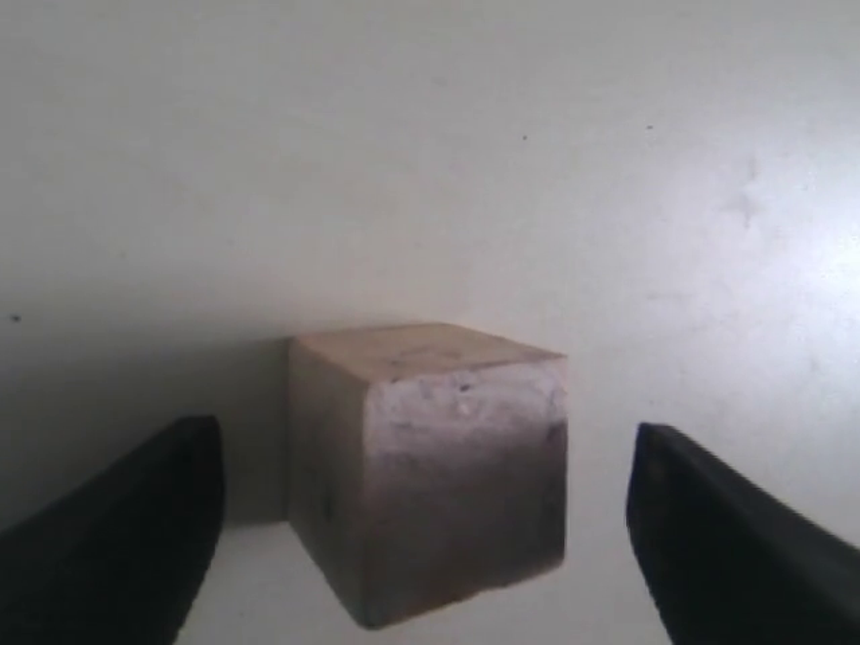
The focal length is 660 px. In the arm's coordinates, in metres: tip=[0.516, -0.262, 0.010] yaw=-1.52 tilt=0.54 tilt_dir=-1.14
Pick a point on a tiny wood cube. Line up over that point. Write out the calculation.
Tiny wood cube: pixel (427, 429)
Spot straight below the gripper: (436, 468)
Offset right in the image ~ -0.008 m
Offset up in the image ~ 0.012 m
Image right, in the arm's axes = (cos(yaw), sin(yaw)) = (cos(-1.52), sin(-1.52)) = (0.051, -0.999)
Image up, in the arm's axes = (-sin(yaw), cos(yaw)) = (0.999, 0.051)
Move = offset right * image right + offset up * image up = -0.008 * (0.051, -0.999) + 0.012 * (0.999, 0.051) = (0.012, 0.009) m
New position = tip + move = (0.516, -0.262) + (0.012, 0.009) = (0.528, -0.253) m
Distance to move = sqrt(0.012**2 + 0.009**2) = 0.015 m
Lined up before the move (within 0.02 m)? 0.015 < 0.02, so yes
